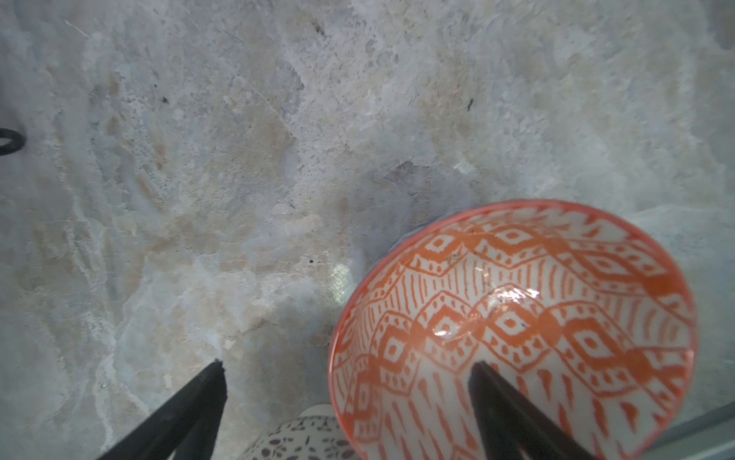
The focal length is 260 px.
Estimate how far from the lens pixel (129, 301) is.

0.154 m.

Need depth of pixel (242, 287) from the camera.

0.147 m.

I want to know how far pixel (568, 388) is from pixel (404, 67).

0.147 m.

